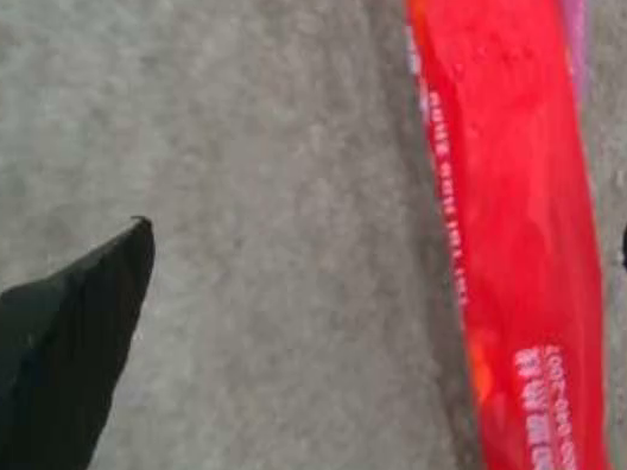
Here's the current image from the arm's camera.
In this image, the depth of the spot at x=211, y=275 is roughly 23.4 cm.
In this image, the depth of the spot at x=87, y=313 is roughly 10.0 cm.
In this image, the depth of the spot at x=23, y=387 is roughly 8.0 cm.
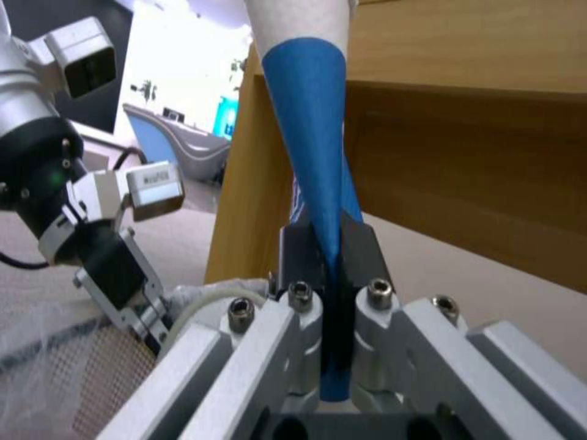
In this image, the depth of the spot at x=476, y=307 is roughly 85.3 cm.
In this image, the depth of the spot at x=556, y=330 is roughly 74.5 cm.
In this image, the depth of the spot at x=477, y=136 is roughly 60.0 cm.
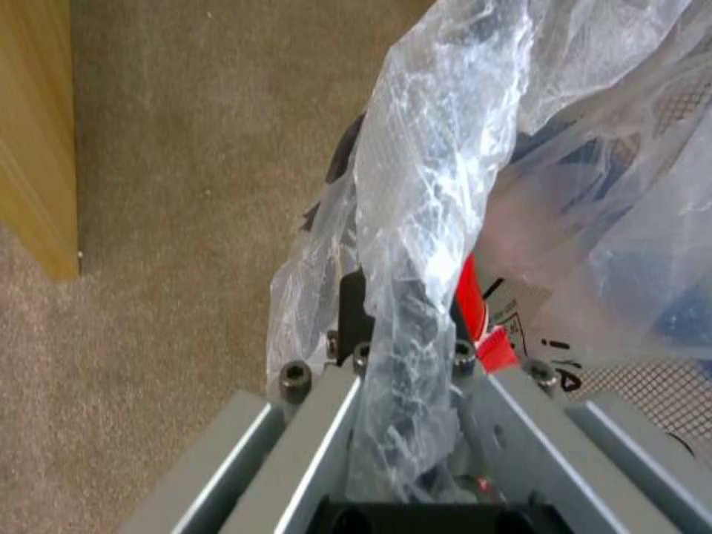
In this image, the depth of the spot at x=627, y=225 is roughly 20.3 cm.
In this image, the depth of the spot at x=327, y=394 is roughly 8.3 cm.
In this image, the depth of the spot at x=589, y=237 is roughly 21.8 cm.
